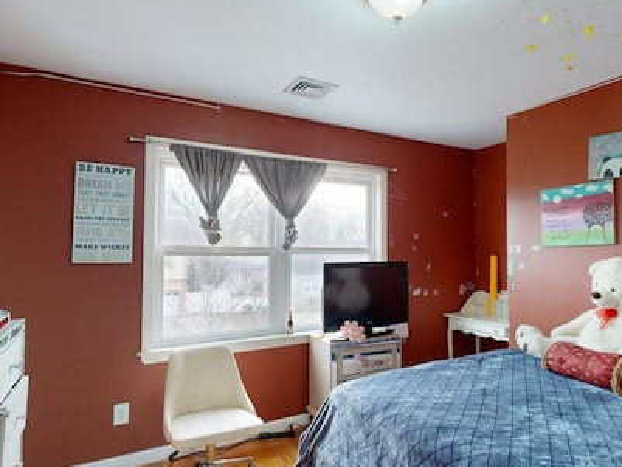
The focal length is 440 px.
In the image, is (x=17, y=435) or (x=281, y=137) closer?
(x=17, y=435)

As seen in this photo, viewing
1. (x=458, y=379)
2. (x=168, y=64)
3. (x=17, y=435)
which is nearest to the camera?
(x=17, y=435)

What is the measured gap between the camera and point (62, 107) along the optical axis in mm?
2805

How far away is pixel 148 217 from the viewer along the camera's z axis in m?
2.97

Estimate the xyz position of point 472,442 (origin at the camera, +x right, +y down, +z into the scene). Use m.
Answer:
(0.54, 0.70, 1.39)

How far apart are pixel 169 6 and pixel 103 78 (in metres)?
1.06

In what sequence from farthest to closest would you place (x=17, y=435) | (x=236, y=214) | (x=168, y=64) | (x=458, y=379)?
(x=236, y=214) → (x=168, y=64) → (x=458, y=379) → (x=17, y=435)

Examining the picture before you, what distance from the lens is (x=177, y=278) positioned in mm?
3145

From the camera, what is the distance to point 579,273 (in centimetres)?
256

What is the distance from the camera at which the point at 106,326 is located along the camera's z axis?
285 cm

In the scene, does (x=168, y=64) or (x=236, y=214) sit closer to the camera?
(x=168, y=64)

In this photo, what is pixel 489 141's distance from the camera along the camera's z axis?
3.89m

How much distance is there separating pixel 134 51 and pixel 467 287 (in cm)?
327

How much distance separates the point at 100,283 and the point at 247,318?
3.24 ft

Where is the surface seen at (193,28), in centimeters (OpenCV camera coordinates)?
(-54, -96, 216)

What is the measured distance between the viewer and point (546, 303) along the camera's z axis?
9.07 ft

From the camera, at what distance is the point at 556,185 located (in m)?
2.72

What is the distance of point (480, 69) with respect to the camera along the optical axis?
7.86 ft

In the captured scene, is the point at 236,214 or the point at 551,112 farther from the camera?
the point at 236,214

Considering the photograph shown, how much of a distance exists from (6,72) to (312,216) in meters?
2.05

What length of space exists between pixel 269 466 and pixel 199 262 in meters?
1.41

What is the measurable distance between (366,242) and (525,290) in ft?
4.49

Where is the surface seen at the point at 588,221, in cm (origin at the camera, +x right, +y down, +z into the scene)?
(173, -8, 251)
